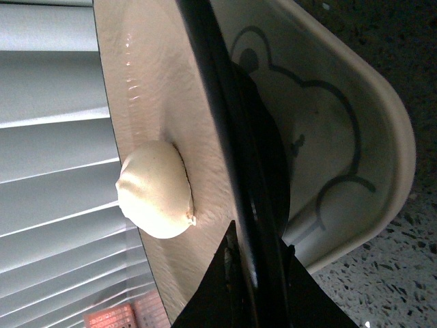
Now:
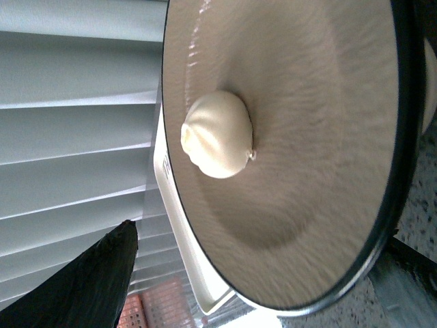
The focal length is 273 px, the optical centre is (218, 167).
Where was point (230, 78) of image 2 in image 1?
[168, 122]
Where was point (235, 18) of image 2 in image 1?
[164, 57]
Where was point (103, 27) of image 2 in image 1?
[50, 46]
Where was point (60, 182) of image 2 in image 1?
[33, 203]
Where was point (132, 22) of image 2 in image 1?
[82, 38]
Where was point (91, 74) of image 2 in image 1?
[47, 94]
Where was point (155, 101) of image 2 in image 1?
hidden
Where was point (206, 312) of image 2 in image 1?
out of view
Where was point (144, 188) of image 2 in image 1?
hidden
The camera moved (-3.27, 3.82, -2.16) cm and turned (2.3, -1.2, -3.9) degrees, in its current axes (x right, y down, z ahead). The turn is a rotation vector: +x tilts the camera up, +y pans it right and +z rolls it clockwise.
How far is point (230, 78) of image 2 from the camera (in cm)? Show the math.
Same point in image 1: (168, 122)
Lens distortion: small
With the camera's turn undone = (168, 122) rotated by (-2.3, 1.2, 3.9) degrees = (177, 130)
Shift in x = 177 - 230 = -53 px
Pixels from centre = 177 - 218 = -41 px
Depth = (focal length · move right - pixels from centre · move ahead) / shift = (273 · (-3.27) - (-41) · (-2.16)) / (-53) = (-892.71 - 88.56) / (-53) = -981.27 / (-53) = 18.5 cm
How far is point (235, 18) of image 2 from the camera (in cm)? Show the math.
Same point in image 1: (164, 57)
Lens distortion: small
With the camera's turn undone = (164, 57) rotated by (-2.3, 1.2, 3.9) degrees = (178, 67)
Shift in x = 178 - 235 = -57 px
Pixels from centre = 178 - 218 = -40 px
Depth = (focal length · move right - pixels from centre · move ahead) / shift = (273 · (-3.27) - (-40) · (-2.16)) / (-57) = (-892.71 - 86.4) / (-57) = -979.11 / (-57) = 17.2 cm
